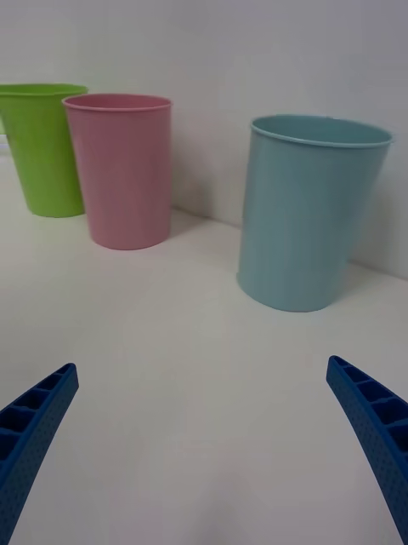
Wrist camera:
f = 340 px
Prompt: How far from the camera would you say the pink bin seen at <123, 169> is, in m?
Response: 0.494 m

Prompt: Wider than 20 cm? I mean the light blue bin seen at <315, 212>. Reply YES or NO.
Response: NO

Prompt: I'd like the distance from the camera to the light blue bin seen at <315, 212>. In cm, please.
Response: 36.6 cm

